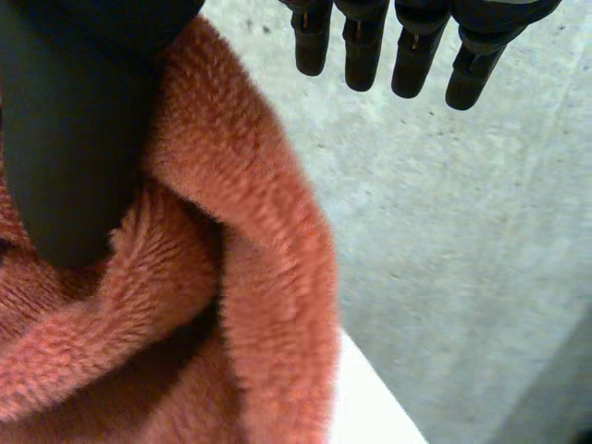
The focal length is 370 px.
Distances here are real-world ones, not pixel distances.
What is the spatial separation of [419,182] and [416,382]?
0.445 metres

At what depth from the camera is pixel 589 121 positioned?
2.199 feet

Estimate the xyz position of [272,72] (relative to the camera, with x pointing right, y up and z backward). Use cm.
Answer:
(-2.7, 19.5, -48.4)

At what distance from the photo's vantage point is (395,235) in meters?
0.628

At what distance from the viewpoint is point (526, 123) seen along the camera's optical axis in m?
0.631

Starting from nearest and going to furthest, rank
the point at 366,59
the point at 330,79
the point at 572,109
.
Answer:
the point at 366,59 < the point at 330,79 < the point at 572,109

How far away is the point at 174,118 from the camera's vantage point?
0.226ft

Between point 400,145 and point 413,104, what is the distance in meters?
0.065

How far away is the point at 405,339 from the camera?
72.0 cm

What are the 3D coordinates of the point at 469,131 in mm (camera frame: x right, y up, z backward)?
(294, 145, -603)

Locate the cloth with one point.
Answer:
[259,277]

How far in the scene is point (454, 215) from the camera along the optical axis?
651 mm

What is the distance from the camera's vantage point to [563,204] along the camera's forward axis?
722mm

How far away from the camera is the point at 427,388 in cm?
79.1

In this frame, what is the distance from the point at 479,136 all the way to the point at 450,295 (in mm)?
308

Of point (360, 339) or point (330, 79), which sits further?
point (360, 339)

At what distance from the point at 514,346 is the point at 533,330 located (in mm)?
56
